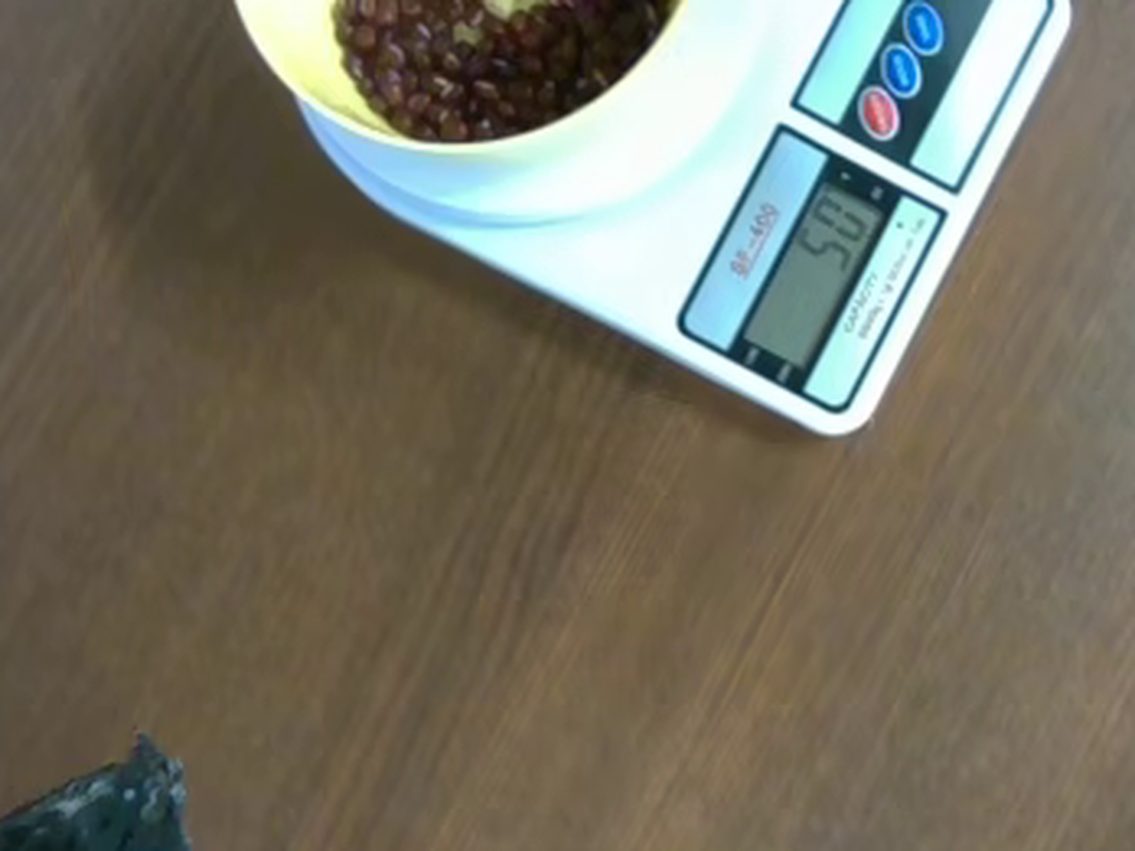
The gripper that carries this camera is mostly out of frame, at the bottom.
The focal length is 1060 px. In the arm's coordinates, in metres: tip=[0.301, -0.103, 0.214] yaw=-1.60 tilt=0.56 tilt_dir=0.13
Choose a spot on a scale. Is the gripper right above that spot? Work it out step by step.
Scale: pixel (872, 34)
Going straight down, the gripper lands at: (760, 646)
Gap right in the picture ≈ 0.033 m
Gap up in the picture ≈ 0.178 m
Picture right, in the arm's axes = (cos(yaw), sin(yaw)) = (cos(-1.60), sin(-1.60)) = (-0.029, -1.000)
Picture up, in the arm's axes = (-sin(yaw), cos(yaw)) = (1.000, -0.029)
Move = gap right * picture right + gap up * picture up = 0.033 * (-0.029, -1.000) + 0.178 * (1.000, -0.029) = (0.177, -0.038) m
Goal = tip + move = (0.301, -0.103) + (0.177, -0.038) = (0.478, -0.141) m
Distance to move = sqrt(0.177^2 + (-0.038)^2) = 0.181 m
Lined up (within 0.02 m)? 0.181 >= 0.02, so no
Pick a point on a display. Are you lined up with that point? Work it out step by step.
Display: pixel (830, 246)
Going straight down, the gripper lands at: (760, 646)
Gap right in the picture ≈ 0.021 m
Gap up in the picture ≈ 0.116 m
Picture right, in the arm's axes = (cos(yaw), sin(yaw)) = (cos(-1.60), sin(-1.60)) = (-0.029, -1.000)
Picture up, in the arm's axes = (-sin(yaw), cos(yaw)) = (1.000, -0.029)
Move = gap right * picture right + gap up * picture up = 0.021 * (-0.029, -1.000) + 0.116 * (1.000, -0.029) = (0.115, -0.024) m
Goal = tip + move = (0.301, -0.103) + (0.115, -0.024) = (0.416, -0.127) m
Distance to move = sqrt(0.115^2 + (-0.024)^2) = 0.117 m
Lined up (within 0.02 m)? 0.117 >= 0.02, so no
